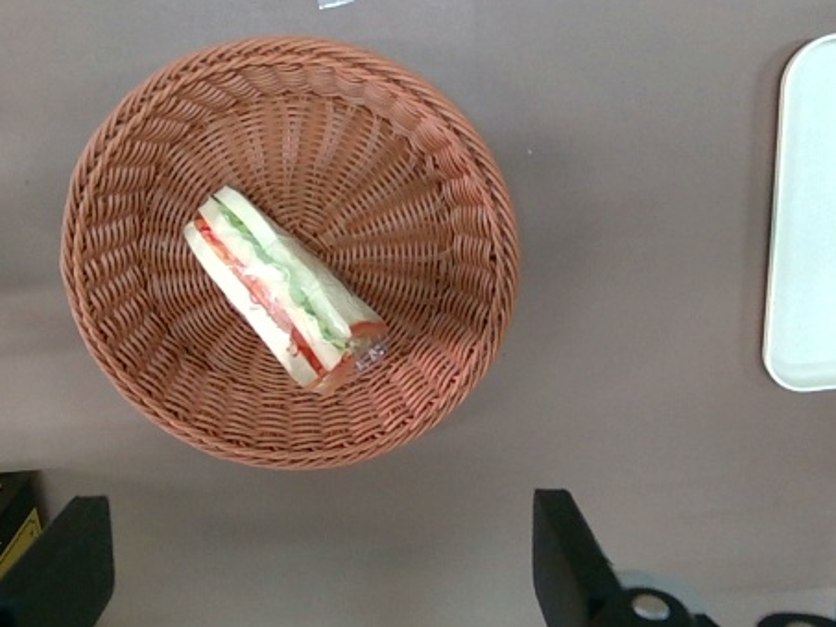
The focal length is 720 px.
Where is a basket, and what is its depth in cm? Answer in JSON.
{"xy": [128, 342], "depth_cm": 49.3}
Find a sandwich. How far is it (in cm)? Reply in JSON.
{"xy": [288, 290], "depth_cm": 42.5}
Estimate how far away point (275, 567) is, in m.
0.59
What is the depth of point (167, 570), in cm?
59.3
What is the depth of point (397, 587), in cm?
60.1
